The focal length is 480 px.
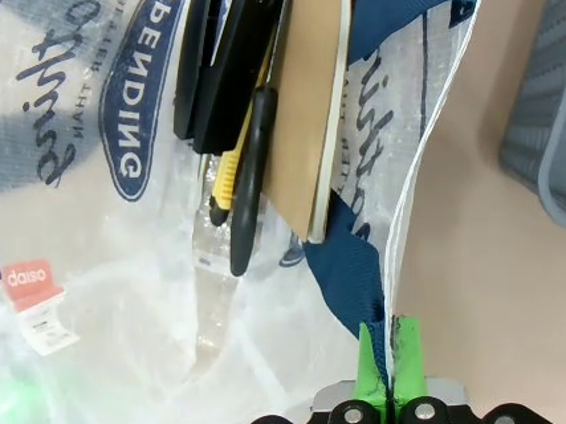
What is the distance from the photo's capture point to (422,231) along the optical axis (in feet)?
1.167

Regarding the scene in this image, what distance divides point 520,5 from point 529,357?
0.968 feet

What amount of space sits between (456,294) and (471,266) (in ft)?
0.085

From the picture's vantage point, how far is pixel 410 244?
359mm

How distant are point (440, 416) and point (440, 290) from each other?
288 mm

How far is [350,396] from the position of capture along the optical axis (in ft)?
0.364

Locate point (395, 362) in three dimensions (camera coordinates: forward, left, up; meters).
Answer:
(0.117, -0.028, -0.039)

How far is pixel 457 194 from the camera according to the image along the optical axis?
13.71 inches

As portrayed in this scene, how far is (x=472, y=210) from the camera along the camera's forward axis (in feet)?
1.146

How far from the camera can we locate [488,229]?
13.79 inches

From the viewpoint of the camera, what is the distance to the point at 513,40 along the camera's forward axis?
0.320 meters

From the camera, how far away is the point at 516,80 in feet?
1.068

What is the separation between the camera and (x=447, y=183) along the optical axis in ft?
1.140

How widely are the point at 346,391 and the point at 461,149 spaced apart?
0.272 meters

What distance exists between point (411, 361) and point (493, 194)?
266 millimetres

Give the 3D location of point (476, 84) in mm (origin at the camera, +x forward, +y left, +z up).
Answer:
(330, -143, 97)

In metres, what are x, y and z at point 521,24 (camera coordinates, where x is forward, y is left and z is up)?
(0.317, -0.179, 0.146)
